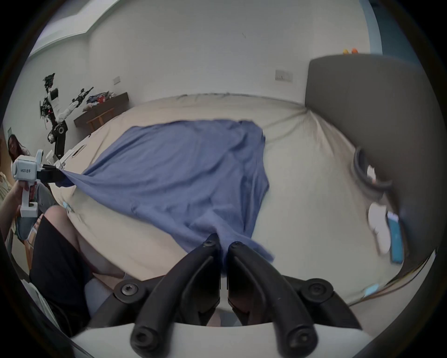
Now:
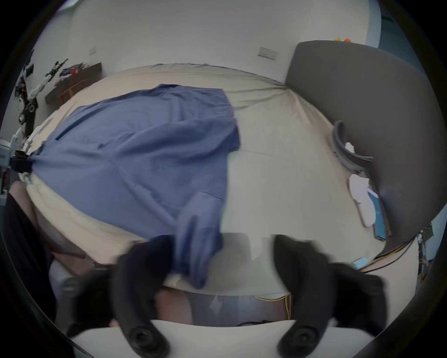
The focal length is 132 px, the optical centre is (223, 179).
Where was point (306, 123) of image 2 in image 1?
[329, 153]
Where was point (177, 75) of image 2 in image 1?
[204, 110]
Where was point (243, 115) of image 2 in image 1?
[271, 158]
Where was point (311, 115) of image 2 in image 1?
[333, 141]
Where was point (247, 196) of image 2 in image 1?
[276, 239]
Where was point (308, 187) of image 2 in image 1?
[328, 225]
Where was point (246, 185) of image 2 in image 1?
[276, 230]
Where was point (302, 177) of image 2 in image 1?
[323, 216]
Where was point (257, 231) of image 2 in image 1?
[283, 266]
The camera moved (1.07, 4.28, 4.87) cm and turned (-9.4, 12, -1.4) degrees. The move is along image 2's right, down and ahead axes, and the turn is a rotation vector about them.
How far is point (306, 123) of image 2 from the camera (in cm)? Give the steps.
Same point in image 1: (329, 153)
Lens distortion: too large to triangulate
Estimated depth: about 36.4 cm
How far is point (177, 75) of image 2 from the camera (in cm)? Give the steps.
Same point in image 1: (204, 110)
Lens distortion: too large to triangulate
Estimated depth: about 50.4 cm
